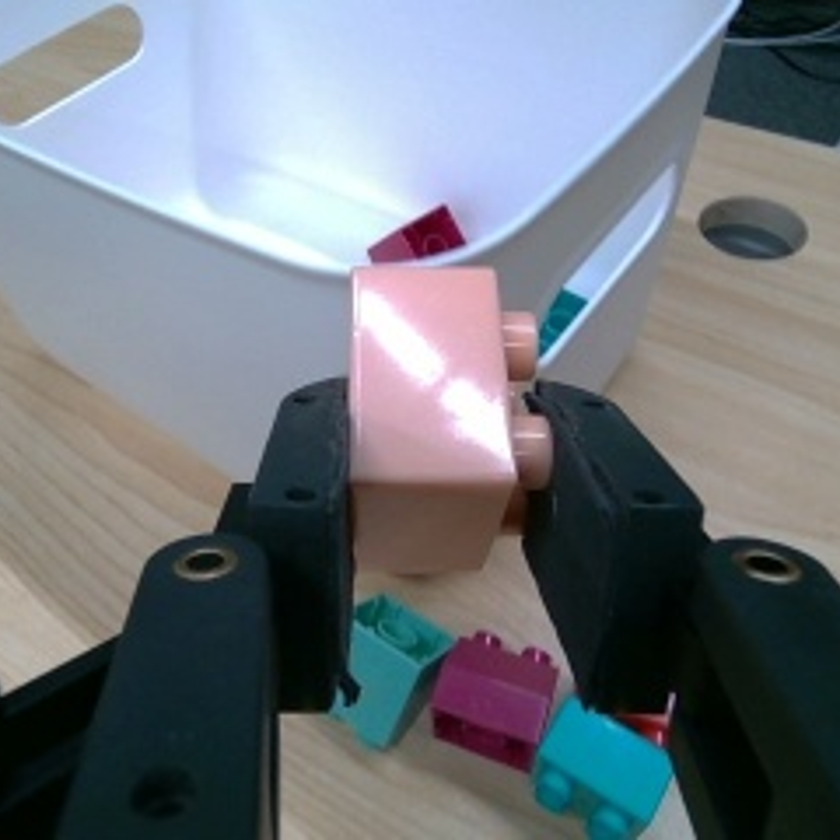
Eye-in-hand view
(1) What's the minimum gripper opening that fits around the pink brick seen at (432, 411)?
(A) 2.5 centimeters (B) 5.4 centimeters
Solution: A
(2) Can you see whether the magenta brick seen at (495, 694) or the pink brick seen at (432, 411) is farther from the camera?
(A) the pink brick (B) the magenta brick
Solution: B
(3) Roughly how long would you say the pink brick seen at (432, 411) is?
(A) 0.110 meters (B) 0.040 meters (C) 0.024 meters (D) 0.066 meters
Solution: B
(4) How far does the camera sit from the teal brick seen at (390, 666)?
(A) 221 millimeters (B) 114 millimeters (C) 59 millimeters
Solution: A
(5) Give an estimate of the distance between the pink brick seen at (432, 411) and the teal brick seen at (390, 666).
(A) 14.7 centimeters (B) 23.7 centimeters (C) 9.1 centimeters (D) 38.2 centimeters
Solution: A
